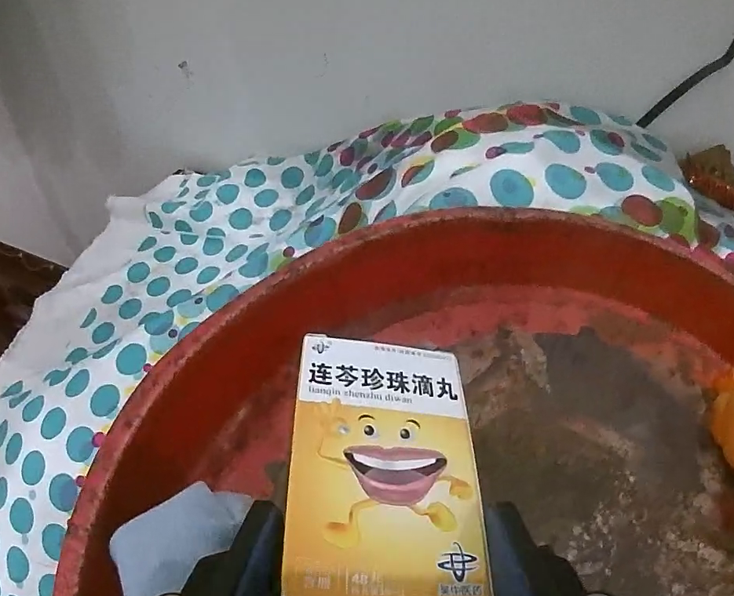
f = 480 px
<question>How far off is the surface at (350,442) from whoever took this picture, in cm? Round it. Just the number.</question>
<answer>13</answer>
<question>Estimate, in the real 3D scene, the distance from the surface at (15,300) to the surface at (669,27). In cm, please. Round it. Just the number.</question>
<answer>103</answer>
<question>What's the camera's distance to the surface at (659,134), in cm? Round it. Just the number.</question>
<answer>31</answer>
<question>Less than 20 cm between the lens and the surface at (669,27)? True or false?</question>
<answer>false</answer>
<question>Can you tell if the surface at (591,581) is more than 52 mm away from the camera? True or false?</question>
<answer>true</answer>
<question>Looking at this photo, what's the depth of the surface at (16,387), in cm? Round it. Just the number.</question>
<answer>32</answer>
